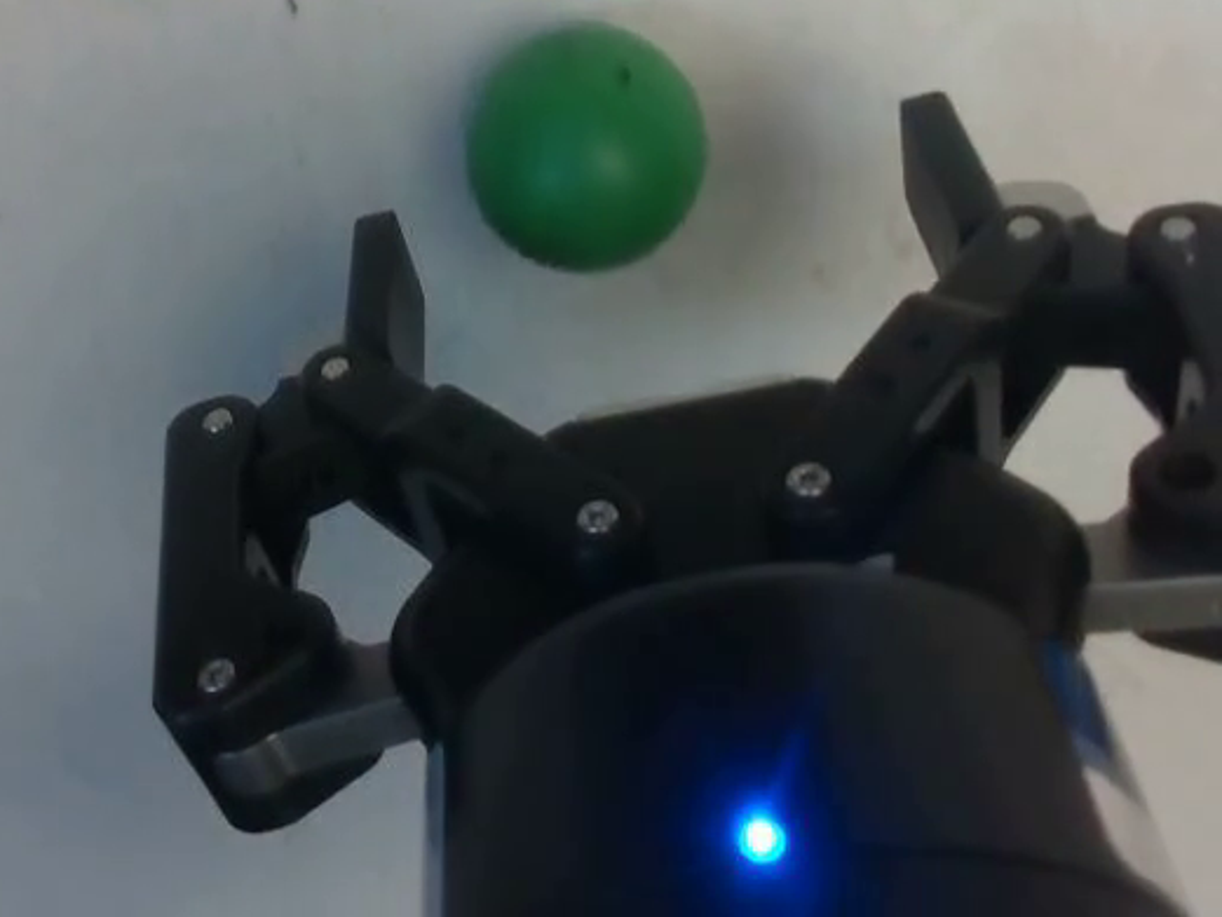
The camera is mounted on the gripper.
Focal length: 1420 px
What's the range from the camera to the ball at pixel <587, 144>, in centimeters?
23.8
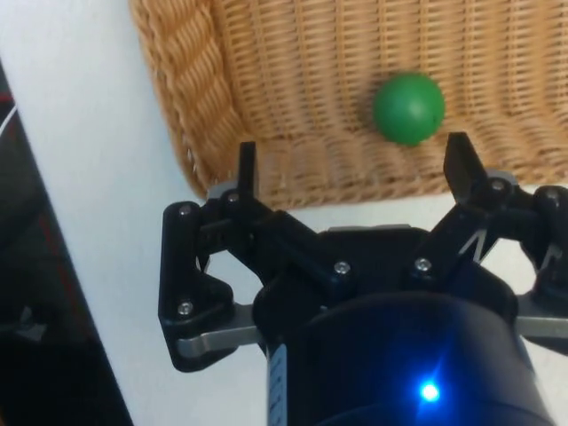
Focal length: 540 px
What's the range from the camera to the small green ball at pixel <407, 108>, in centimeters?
33.4
